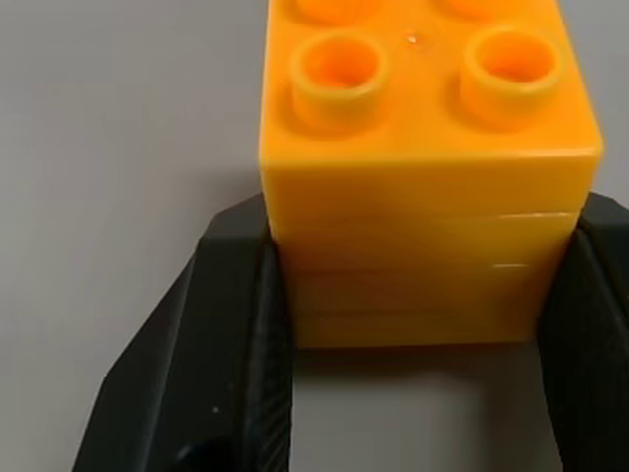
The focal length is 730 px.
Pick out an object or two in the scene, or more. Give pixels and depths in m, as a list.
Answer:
- orange-yellow cube (425,136): 0.072 m

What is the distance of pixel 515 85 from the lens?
0.227 ft

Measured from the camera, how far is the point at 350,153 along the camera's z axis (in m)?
0.07

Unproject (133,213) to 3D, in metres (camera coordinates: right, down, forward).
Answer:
(-0.028, -0.004, 0.115)

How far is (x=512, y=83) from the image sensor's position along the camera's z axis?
0.07m

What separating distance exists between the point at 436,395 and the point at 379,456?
1.0 centimetres

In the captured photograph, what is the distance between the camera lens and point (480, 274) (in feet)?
0.28

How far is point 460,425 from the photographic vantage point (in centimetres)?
9.2

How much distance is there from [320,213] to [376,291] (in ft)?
0.05

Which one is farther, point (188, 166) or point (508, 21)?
point (188, 166)

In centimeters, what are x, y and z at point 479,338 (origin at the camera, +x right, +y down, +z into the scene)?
(2.0, 1.2, 8.9)

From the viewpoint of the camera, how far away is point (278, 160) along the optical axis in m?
0.07

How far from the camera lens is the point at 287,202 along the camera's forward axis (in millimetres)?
76

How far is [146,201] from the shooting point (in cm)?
11.6

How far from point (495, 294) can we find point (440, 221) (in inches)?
0.63

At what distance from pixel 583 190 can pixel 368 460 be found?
43 mm

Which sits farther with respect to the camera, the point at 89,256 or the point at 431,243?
the point at 89,256
